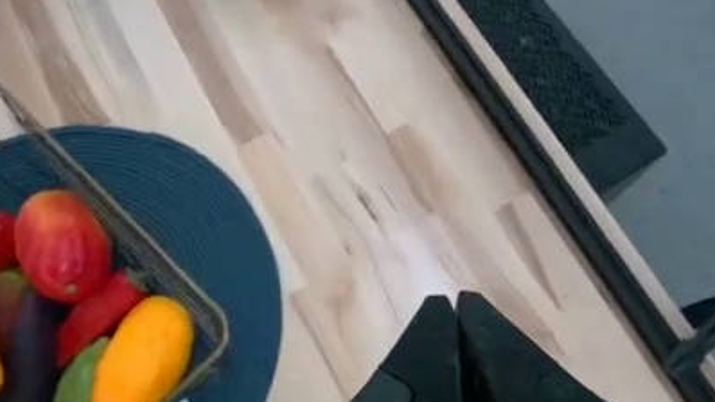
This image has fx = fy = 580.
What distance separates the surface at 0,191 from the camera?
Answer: about 55 cm
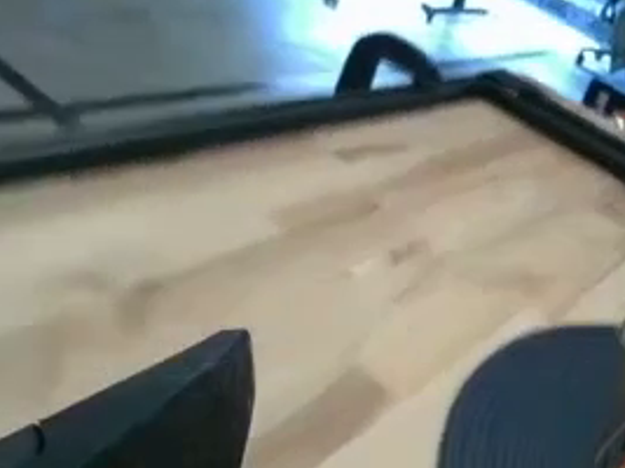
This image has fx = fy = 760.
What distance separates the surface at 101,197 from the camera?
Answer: about 45 cm
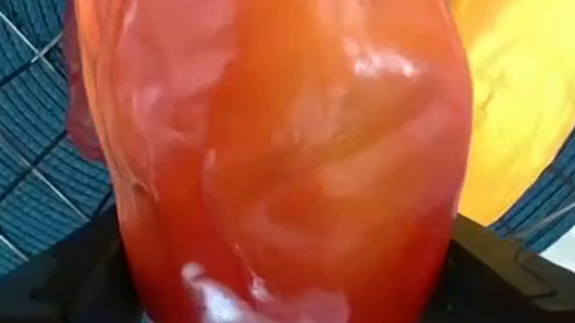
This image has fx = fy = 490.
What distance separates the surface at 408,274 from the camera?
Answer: about 8 cm
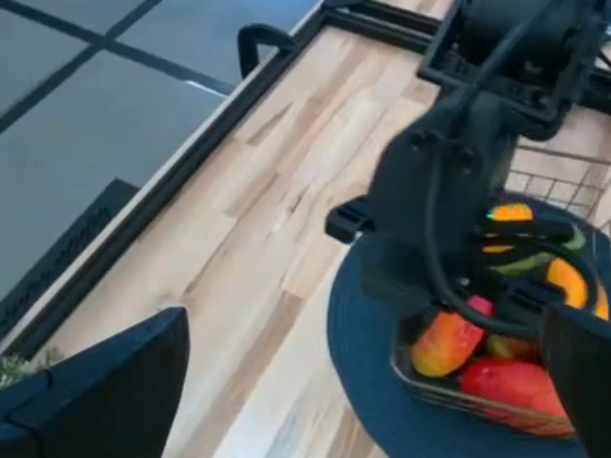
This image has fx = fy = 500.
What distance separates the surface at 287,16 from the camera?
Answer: about 235 cm
